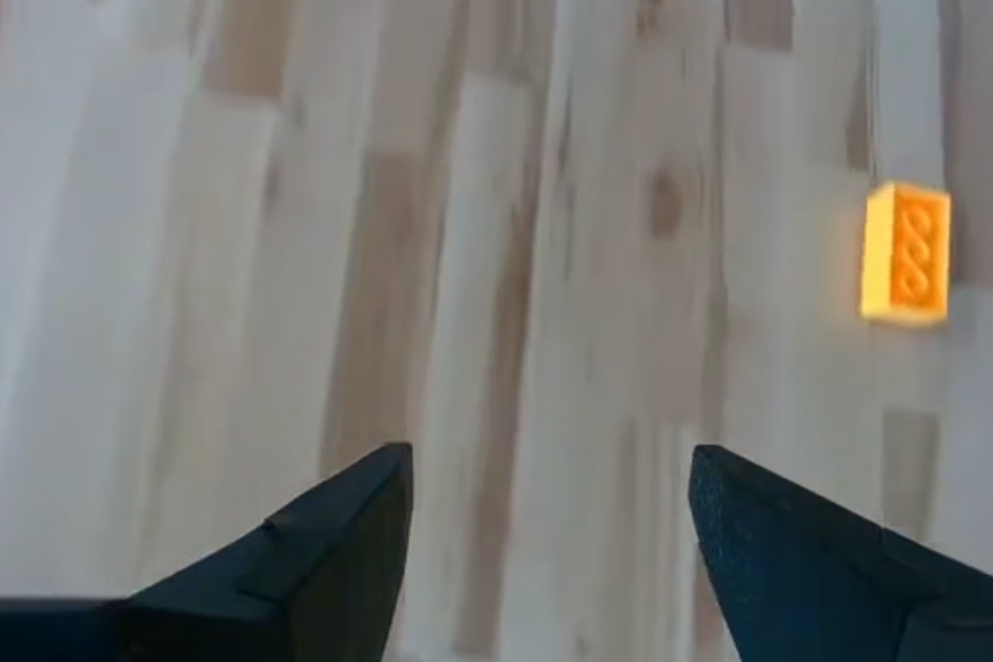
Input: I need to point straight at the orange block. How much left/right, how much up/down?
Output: Right: 7.5 inches, up: 0.7 inches.
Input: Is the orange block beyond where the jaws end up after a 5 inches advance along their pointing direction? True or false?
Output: True.
